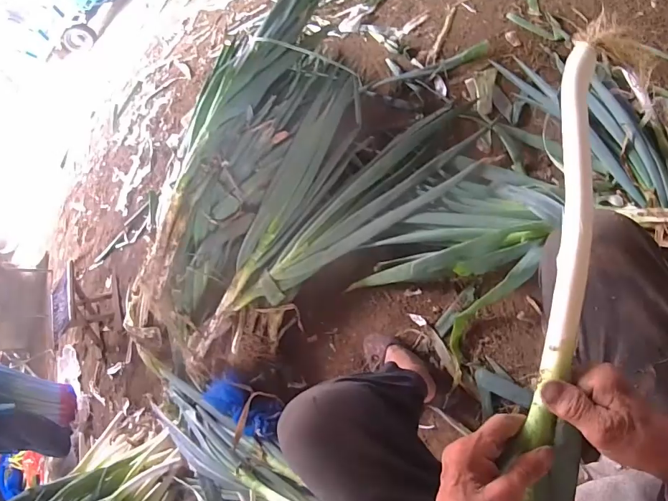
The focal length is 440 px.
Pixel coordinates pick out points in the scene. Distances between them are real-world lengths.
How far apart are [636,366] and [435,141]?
29.12 inches

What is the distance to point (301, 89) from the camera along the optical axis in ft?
3.410

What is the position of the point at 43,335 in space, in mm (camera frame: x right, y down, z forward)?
(-2014, 559, 2525)

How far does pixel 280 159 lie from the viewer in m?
1.066

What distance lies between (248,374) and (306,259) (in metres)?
0.325

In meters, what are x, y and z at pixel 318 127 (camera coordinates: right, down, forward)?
(-0.041, -0.297, 1.041)

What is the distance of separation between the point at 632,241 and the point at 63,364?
2501 millimetres

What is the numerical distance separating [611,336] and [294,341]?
82.2cm

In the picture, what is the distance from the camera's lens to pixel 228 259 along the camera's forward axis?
3.670 feet

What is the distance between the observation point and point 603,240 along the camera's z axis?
1.170ft

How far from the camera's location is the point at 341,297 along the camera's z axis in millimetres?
1023

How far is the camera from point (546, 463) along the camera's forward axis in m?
0.265

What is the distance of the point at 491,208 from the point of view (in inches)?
31.79

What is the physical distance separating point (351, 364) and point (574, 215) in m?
0.756

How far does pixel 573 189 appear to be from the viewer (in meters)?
0.292

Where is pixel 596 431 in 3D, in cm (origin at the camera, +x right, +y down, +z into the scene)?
(17.3, 12.1, 23.9)

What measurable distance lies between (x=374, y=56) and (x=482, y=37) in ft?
1.148

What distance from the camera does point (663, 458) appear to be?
21.7 centimetres
